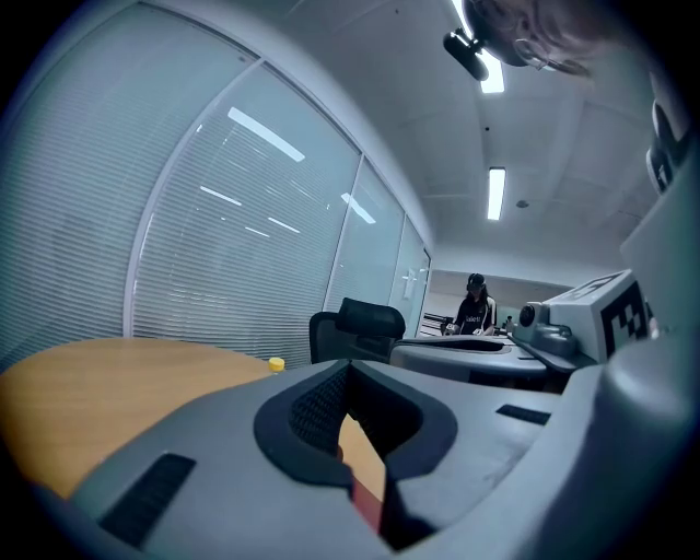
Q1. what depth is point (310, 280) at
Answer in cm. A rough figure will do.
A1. About 107 centimetres from the camera.

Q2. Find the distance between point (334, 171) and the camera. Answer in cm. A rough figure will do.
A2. I'd estimate 110 centimetres.

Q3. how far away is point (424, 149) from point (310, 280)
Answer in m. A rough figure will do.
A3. About 2.64 metres, straight-line.

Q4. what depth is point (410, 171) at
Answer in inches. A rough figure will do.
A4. 86 inches, roughly.

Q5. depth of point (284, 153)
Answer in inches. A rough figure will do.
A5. 31 inches from the camera.

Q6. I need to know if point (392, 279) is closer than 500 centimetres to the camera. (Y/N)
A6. Y

